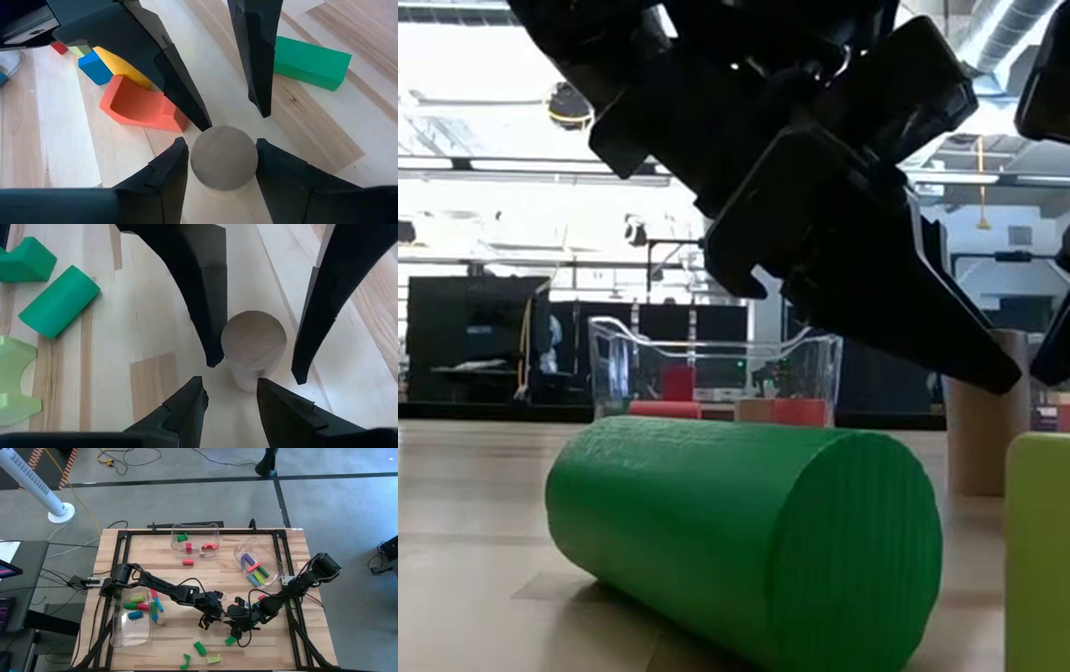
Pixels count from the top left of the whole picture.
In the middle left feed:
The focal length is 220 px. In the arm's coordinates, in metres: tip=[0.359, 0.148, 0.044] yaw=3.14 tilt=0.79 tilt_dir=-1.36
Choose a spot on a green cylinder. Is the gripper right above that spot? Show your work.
Green cylinder: at (59, 300)
Where the gripper would land: (240, 402)
Gap right in the image ≈ -0.141 m
Gap up in the image ≈ 0.081 m
Image right, in the arm's axes = (cos(yaw), sin(yaw)) = (cos(3.14), sin(3.14)) = (-1.000, 0.002)
Image up, in the arm's axes = (-sin(yaw), cos(yaw)) = (-0.002, -1.000)
Move = gap right × image right + gap up × image up = -0.141 × (-1.000, 0.002) + 0.081 × (-0.002, -1.000) = (0.141, -0.081) m
Target = tip + move = (0.359, 0.148) + (0.141, -0.081) = (0.500, 0.067) m
Distance to move = √(0.141² + (-0.081)²) = 0.163 m
Lined up (within 0.02 m)? 0.163 ≥ 0.02, so no
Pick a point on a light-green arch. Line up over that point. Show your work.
Light-green arch: at (9, 377)
Where the gripper would land: (240, 402)
Gap right in the image ≈ -0.181 m
Gap up in the image ≈ 0.022 m
Image right, in the arm's axes = (cos(yaw), sin(yaw)) = (cos(3.14), sin(3.14)) = (-1.000, 0.002)
Image up, in the arm's axes = (-sin(yaw), cos(yaw)) = (-0.002, -1.000)
Move = gap right × image right + gap up × image up = -0.181 × (-1.000, 0.002) + 0.022 × (-0.002, -1.000) = (0.181, -0.022) m
Target = tip + move = (0.359, 0.148) + (0.181, -0.022) = (0.540, 0.126) m
Distance to move = √(0.181² + (-0.022)²) = 0.182 m
Lined up already (within 0.02 m)? 0.182 ≥ 0.02, so no
